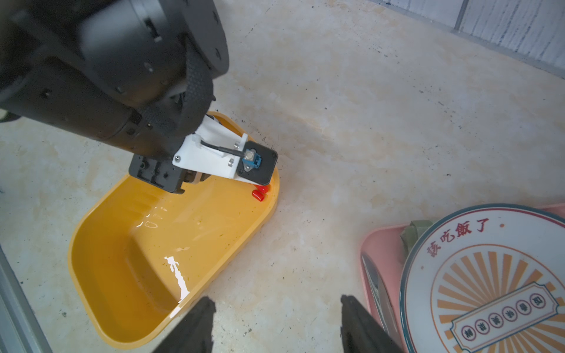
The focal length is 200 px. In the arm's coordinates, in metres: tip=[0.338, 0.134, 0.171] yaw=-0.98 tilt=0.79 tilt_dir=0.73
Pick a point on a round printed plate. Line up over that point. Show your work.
Round printed plate: at (483, 289)
Where the gripper would land: (297, 273)
Gap right in the picture ≈ 0.190 m
Gap up in the picture ≈ -0.011 m
Picture right, in the arm's axes = (cos(yaw), sin(yaw)) = (cos(-0.98), sin(-0.98)) = (0.557, -0.830)
Picture up, in the arm's axes = (-sin(yaw), cos(yaw)) = (0.830, 0.557)
Move = gap right * picture right + gap up * picture up = 0.190 * (0.557, -0.830) + (-0.011) * (0.830, 0.557) = (0.097, -0.164) m
Target = tip + move = (0.338, 0.134) + (0.097, -0.164) = (0.435, -0.030) m
Length of the move = sqrt(0.097^2 + (-0.164)^2) = 0.191 m
Lined up to begin with (within 0.02 m)? 0.191 >= 0.02, so no
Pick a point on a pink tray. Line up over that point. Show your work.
Pink tray: at (381, 245)
Where the gripper would land: (297, 273)
Gap right in the picture ≈ 0.101 m
Gap up in the picture ≈ 0.030 m
Picture right, in the arm's axes = (cos(yaw), sin(yaw)) = (cos(-0.98), sin(-0.98)) = (0.557, -0.830)
Picture up, in the arm's axes = (-sin(yaw), cos(yaw)) = (0.830, 0.557)
Move = gap right * picture right + gap up * picture up = 0.101 * (0.557, -0.830) + 0.030 * (0.830, 0.557) = (0.081, -0.067) m
Target = tip + move = (0.338, 0.134) + (0.081, -0.067) = (0.419, 0.067) m
Length of the move = sqrt(0.081^2 + (-0.067)^2) = 0.105 m
Lined up to begin with (within 0.02 m)? 0.105 >= 0.02, so no
